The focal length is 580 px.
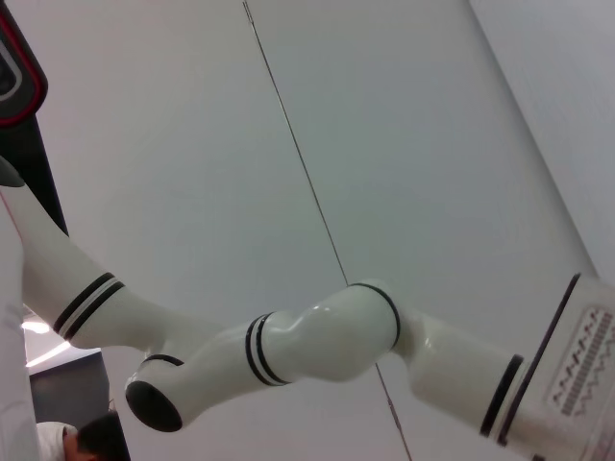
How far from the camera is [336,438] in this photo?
915 mm

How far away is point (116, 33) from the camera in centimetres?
105.2

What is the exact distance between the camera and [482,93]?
3.397 ft

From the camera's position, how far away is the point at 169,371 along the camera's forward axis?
0.54 metres

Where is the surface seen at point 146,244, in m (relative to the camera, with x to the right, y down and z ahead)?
(-0.279, 0.021, 0.974)

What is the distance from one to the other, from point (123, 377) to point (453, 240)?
0.58 meters

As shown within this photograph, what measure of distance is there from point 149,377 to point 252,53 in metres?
0.69

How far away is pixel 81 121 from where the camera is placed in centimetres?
102.1

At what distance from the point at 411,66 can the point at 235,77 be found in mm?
315

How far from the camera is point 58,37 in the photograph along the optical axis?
1051 mm

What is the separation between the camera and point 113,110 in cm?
102.6

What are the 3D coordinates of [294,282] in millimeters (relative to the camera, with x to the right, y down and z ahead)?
(-32, 85, 968)

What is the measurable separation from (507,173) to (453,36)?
268 mm

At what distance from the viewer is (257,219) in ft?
3.25

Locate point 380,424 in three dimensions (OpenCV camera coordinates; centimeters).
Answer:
(10.4, 30.5, 92.2)

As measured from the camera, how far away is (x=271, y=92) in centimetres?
103.7

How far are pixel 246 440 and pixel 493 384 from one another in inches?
21.79

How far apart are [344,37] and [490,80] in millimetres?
271
